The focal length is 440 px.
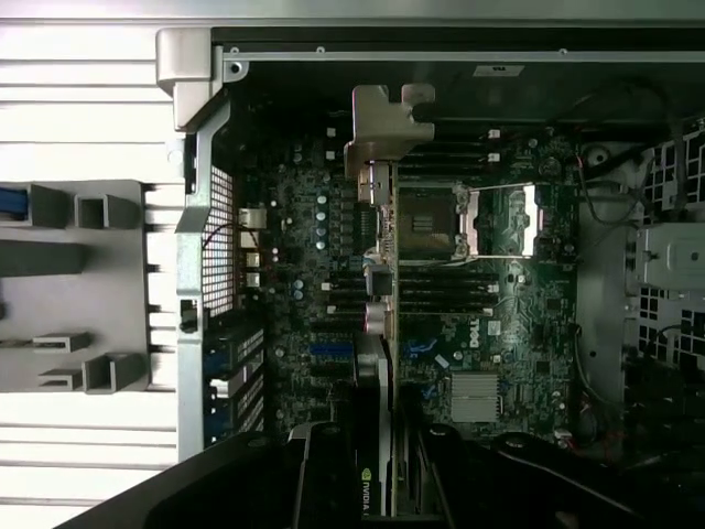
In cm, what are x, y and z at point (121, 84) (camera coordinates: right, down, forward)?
(-22.5, -18.2, 42.0)

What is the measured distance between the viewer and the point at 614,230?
403 millimetres

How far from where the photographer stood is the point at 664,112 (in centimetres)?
33.5

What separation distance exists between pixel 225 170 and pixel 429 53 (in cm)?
18.0

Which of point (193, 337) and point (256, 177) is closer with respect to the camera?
point (193, 337)

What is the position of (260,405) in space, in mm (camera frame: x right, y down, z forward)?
(-81, 121, 387)

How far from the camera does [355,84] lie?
0.300 meters

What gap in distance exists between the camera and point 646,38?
9.77 inches

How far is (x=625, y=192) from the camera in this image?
1.327 ft

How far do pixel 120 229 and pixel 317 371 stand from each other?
0.235 metres

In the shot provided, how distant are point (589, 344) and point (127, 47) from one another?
0.531 meters

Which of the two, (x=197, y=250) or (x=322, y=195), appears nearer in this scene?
(x=197, y=250)

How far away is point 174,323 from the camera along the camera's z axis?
42.8 cm

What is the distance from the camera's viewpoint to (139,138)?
421mm

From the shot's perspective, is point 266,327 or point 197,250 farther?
point 266,327

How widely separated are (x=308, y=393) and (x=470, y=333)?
0.161 meters

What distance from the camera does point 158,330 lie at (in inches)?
16.91
